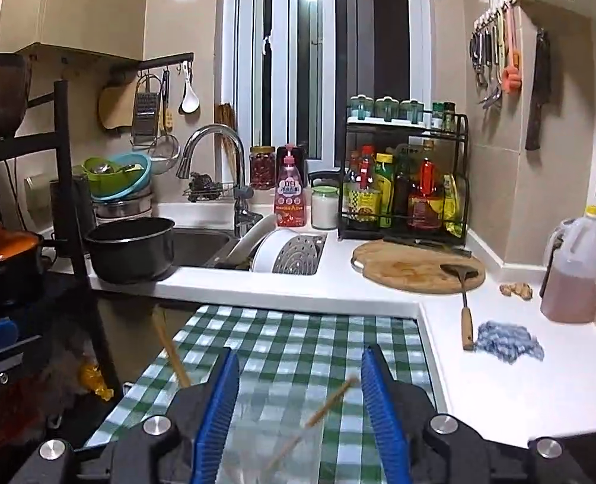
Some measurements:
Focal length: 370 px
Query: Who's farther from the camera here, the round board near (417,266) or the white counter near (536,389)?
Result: round board
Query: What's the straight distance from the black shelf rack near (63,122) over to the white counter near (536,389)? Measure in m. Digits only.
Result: 1.067
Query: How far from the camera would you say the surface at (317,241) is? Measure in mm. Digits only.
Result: 1117
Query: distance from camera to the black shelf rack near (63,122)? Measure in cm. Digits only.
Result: 68.9
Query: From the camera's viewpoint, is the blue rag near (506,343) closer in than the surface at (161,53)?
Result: yes
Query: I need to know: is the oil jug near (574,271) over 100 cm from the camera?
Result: no
